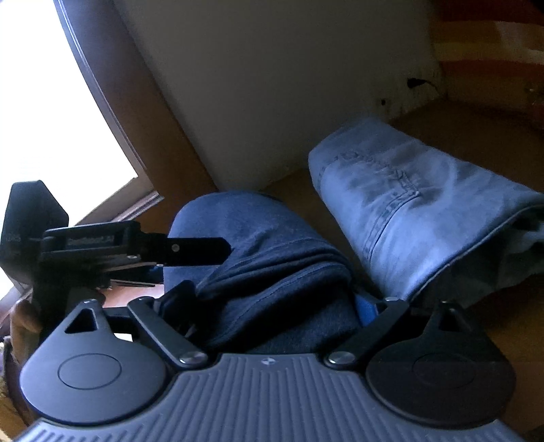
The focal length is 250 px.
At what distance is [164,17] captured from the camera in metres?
0.302

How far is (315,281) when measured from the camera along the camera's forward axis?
10.6 centimetres

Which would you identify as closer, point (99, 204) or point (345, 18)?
point (345, 18)

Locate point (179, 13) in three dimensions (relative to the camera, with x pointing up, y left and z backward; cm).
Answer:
(35.8, 14.9, -30.4)

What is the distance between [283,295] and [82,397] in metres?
0.084

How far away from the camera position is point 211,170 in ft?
1.379

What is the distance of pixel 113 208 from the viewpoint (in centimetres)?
47.3

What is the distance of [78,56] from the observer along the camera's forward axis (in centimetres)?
31.4

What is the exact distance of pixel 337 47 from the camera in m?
0.355

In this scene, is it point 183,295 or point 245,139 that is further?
point 245,139

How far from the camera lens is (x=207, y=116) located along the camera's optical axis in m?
0.383

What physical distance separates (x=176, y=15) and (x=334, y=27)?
272mm

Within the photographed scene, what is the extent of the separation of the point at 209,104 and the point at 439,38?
48.0 cm

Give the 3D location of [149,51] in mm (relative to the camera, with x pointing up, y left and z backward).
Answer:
(291, 200, -326)

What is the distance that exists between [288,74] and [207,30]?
15.7 cm

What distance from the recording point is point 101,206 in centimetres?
46.6

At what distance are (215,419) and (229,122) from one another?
1.355 ft

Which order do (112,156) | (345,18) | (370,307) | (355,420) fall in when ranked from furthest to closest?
1. (112,156)
2. (345,18)
3. (370,307)
4. (355,420)

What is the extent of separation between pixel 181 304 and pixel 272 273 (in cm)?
4.3

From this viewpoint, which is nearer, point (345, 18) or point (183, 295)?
point (183, 295)

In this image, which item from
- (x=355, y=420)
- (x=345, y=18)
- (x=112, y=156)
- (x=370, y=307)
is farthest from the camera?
(x=112, y=156)

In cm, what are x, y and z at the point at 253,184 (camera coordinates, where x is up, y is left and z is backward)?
(6.9, 2.4, -43.8)

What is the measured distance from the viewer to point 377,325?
0.072 m
